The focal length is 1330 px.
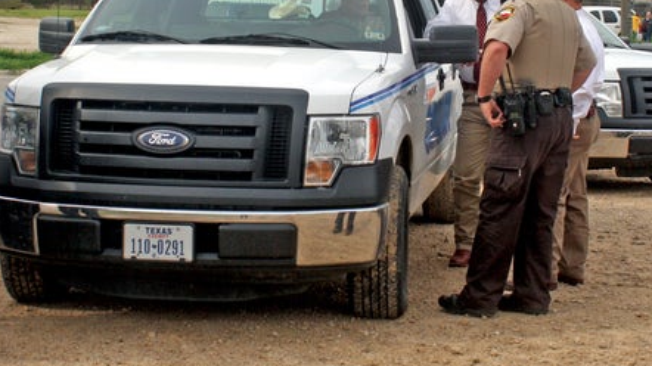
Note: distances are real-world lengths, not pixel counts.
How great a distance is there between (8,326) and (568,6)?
330 centimetres

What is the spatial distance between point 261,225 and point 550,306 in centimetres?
207

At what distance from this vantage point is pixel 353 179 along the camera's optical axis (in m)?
5.99

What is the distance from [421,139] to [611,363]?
1.80 meters

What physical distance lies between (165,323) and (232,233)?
2.76 feet

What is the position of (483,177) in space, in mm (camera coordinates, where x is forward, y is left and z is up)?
(7354, -860, 29)

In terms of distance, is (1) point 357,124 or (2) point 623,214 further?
(2) point 623,214

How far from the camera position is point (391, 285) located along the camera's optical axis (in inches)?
257

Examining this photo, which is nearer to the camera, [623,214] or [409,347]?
[409,347]

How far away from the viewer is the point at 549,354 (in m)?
6.12

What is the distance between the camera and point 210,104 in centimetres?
591

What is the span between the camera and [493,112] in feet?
21.6

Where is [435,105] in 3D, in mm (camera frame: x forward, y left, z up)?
(7821, -641, 453)

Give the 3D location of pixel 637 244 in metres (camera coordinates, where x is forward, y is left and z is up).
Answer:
(9.32, -2.15, -0.42)

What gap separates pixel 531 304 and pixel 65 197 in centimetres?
251

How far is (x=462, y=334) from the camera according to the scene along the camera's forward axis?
6467 mm

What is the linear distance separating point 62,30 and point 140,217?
5.58 feet

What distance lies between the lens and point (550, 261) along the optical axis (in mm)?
6953

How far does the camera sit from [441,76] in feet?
26.3

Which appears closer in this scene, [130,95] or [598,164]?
[130,95]

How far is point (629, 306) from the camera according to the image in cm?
727
